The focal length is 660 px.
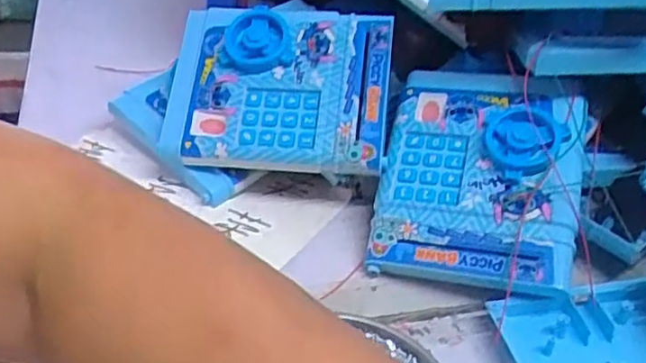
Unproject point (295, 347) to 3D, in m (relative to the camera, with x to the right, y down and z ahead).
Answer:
(-0.009, 0.055, 0.220)

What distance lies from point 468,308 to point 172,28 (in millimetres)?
519

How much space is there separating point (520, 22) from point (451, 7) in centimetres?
4.8

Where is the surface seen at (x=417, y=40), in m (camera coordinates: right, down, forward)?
(0.092, -0.136, 0.643)

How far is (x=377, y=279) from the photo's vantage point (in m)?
0.439

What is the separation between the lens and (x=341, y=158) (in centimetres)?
45.5

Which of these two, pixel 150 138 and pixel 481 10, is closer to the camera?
pixel 481 10

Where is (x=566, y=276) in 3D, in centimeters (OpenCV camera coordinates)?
(15.1, 5.9, 41.3)

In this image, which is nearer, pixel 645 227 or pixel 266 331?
pixel 266 331

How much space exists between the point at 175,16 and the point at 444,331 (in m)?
0.516

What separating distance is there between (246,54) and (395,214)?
161 millimetres

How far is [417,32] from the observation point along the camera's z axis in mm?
637

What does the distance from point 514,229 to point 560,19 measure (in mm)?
147

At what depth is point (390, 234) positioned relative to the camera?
441 mm

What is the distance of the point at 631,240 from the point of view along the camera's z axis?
1.491 ft

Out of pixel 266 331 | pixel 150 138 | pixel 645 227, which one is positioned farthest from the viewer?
pixel 150 138

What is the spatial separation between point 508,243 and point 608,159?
13.3cm

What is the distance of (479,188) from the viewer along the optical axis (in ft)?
1.444

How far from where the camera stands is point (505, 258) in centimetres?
41.8

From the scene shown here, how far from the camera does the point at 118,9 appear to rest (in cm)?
75.8

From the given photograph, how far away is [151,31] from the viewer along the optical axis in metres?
0.784

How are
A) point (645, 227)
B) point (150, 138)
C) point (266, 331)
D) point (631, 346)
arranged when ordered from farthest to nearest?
point (150, 138)
point (645, 227)
point (631, 346)
point (266, 331)
